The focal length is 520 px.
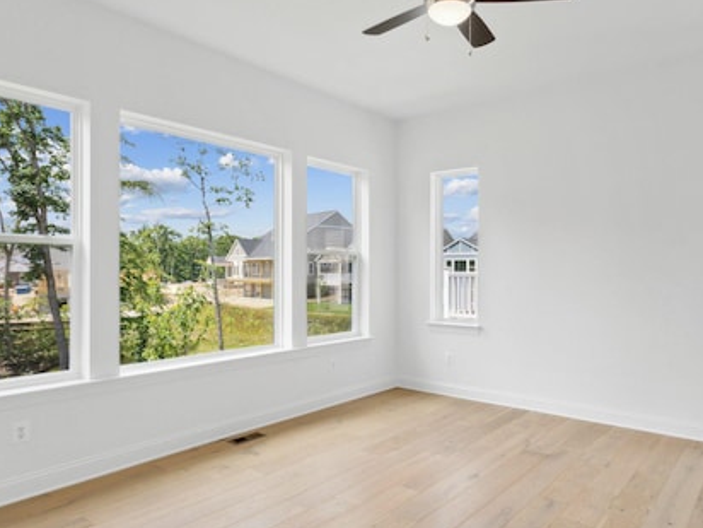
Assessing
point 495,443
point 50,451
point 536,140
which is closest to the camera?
point 50,451

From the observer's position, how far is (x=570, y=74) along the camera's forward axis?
14.1 feet

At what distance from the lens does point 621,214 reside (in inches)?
164

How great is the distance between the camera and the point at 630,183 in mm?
4114

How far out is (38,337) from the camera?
3.37 m

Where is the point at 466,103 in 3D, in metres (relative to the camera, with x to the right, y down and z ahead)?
(1.16, -1.60, 5.11)

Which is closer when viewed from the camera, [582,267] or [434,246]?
[582,267]

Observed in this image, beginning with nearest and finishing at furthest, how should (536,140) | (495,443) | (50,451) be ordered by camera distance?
1. (50,451)
2. (495,443)
3. (536,140)

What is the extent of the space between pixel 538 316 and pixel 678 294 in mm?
1185

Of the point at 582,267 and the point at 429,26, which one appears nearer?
the point at 429,26

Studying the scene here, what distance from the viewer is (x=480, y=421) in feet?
14.4

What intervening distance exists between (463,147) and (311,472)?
135 inches

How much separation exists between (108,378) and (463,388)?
126 inches

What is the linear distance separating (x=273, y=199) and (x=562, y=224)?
102 inches

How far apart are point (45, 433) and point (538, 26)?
158 inches

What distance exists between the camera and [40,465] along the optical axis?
3197 millimetres

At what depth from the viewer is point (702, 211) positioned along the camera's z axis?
375 cm

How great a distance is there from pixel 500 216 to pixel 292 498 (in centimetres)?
318

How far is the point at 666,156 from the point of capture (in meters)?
3.93

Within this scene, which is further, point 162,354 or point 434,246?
point 434,246

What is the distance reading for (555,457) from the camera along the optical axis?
3.52 meters

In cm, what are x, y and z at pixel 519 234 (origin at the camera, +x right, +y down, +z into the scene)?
(160, -27, 479)

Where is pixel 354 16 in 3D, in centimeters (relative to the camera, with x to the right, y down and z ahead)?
(3, -162, 345)
